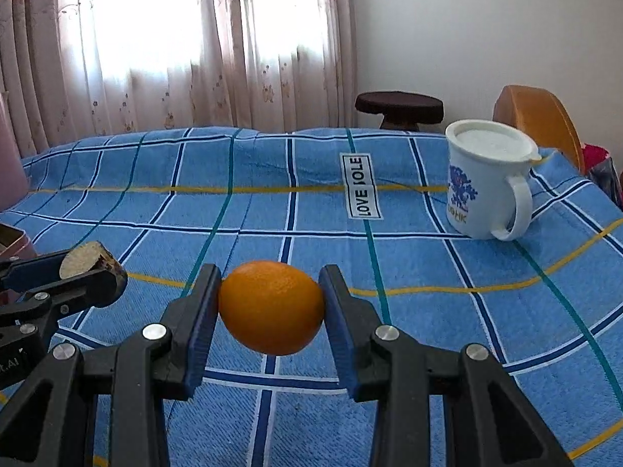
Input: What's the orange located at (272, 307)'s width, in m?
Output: 0.037 m, roughly.
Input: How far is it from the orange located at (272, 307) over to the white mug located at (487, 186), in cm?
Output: 23.3 cm
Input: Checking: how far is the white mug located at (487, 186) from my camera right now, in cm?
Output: Approximately 22.3 cm.
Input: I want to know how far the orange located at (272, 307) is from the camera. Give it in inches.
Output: Close to 3.8 in.
